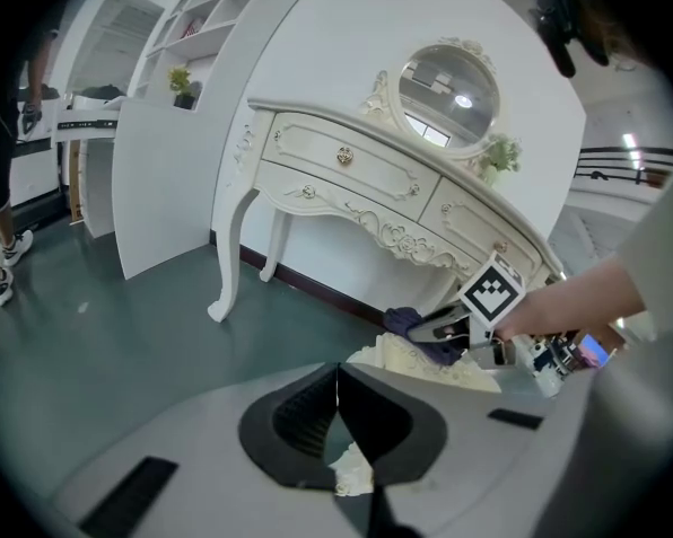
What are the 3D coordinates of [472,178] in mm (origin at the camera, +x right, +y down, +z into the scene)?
(286, -193, 281)

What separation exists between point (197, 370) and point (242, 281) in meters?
0.516

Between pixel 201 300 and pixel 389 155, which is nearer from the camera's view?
pixel 389 155

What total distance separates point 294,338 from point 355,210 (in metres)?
0.598

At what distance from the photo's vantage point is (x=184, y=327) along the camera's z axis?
498 mm

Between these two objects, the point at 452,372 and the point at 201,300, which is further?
the point at 201,300

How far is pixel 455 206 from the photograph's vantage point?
0.329 metres

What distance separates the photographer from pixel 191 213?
0.763 meters

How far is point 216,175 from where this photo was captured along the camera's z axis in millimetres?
811

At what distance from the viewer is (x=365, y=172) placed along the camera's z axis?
1.093 ft

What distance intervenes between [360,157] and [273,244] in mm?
615

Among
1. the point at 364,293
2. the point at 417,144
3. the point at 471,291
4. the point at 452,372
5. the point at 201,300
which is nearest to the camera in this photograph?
the point at 471,291

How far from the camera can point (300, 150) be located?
0.320 m

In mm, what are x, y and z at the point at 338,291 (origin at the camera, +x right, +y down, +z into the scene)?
(10, 130, 969)

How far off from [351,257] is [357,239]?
0.329 feet

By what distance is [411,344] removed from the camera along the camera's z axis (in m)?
0.282

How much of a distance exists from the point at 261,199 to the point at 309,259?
1.407 ft

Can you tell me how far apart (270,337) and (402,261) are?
725 millimetres

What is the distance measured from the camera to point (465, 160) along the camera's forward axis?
540mm

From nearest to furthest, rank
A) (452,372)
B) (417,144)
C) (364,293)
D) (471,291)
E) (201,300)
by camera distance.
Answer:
(471,291) → (452,372) → (417,144) → (201,300) → (364,293)

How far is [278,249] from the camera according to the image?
832 millimetres

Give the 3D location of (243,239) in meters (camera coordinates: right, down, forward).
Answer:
(-0.567, -0.183, 0.956)
